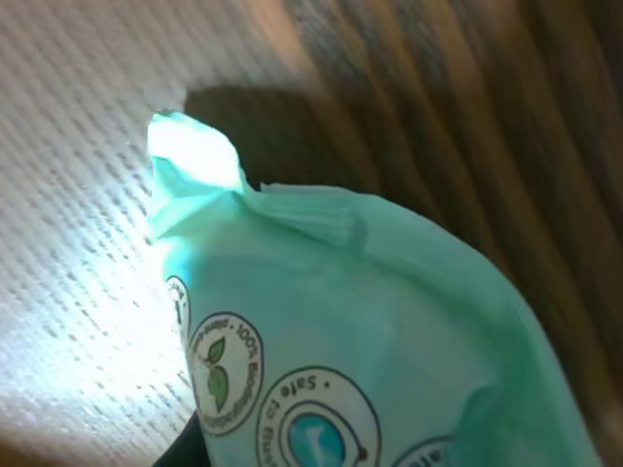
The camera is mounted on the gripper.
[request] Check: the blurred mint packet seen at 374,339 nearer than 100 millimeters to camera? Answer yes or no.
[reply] Yes.
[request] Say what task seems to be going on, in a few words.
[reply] Possibly reaching for or handling a soft packet
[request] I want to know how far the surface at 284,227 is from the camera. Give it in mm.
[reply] 70 millimeters.
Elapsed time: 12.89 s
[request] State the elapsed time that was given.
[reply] 12.89 s
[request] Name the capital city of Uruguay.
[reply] Montevideo
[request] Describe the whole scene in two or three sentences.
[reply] A crinkled, mint-green plastic packet with round printed badges lies on a brown wood-grain surface. Bright light glares off the surface on the left, while the right side is darker. The picture is a blurry close-up, and the packet runs off the bottom edge.
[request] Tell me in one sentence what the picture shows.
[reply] The picture shows a close-up of a light green plastic packet with circular printed labels on a wood-grain surface.
